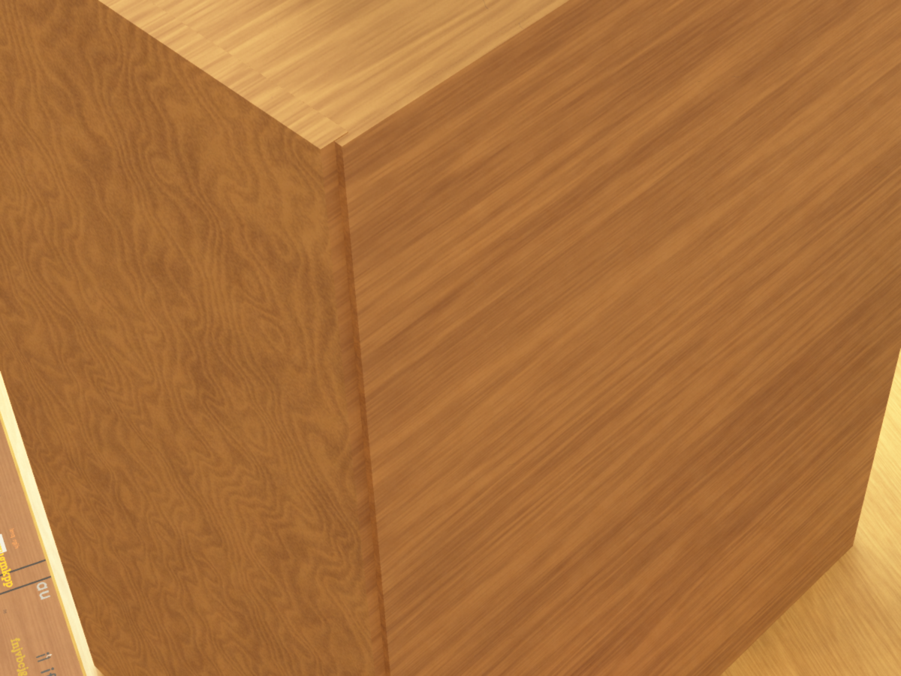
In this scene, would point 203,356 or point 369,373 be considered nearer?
point 369,373

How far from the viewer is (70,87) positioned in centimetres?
66.1

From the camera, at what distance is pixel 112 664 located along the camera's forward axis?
1.109 metres

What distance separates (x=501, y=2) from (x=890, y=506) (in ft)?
2.394

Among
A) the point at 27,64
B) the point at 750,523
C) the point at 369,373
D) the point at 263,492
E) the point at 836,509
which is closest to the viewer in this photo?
the point at 369,373

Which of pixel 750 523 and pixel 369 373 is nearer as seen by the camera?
pixel 369 373

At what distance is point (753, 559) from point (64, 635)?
1.189 metres

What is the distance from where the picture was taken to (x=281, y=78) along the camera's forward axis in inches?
22.46

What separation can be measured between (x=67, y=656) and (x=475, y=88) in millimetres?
1571

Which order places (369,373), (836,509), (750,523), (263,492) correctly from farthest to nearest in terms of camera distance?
1. (836,509)
2. (750,523)
3. (263,492)
4. (369,373)

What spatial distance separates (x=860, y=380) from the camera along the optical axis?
102.8 cm

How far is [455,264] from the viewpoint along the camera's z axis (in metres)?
0.632

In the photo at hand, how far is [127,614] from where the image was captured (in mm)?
1016

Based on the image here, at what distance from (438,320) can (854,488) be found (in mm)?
569

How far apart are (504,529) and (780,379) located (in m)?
0.227

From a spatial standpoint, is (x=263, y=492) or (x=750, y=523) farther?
(x=750, y=523)

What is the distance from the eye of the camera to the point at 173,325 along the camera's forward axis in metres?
0.716

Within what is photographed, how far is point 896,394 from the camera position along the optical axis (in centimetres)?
129.3

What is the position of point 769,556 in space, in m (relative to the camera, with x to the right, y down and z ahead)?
(0.199, 0.136, 1.076)

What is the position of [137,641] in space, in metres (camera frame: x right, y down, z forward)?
(-0.188, 0.181, 1.033)

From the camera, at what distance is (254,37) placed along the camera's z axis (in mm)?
586

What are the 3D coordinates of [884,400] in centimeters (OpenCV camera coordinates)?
(27.2, 3.9, 108.3)

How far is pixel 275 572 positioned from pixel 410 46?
0.300m
